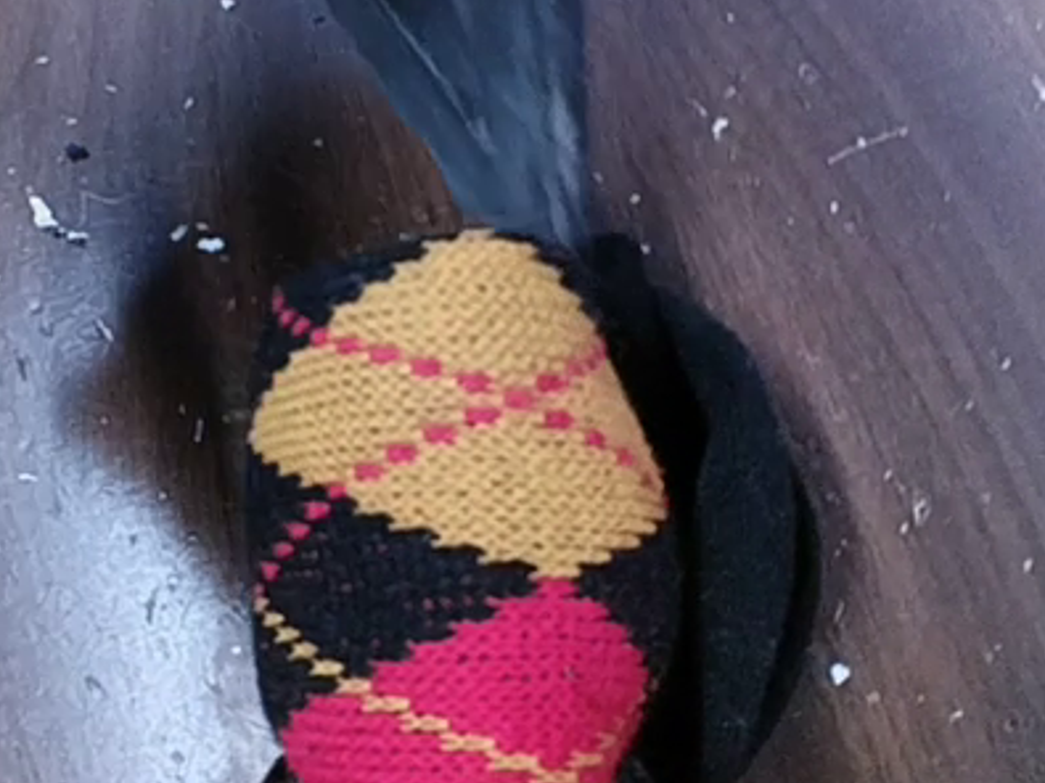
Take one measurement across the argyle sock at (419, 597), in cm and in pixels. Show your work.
True size: about 4.2 cm
Edge pixels: (254, 607), (679, 583)
Size in the image = sqrt((679 - 254)^2 + (607 - 583)^2) = 426 px
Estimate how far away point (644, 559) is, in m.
0.079
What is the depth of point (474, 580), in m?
0.074
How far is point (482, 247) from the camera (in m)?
0.085
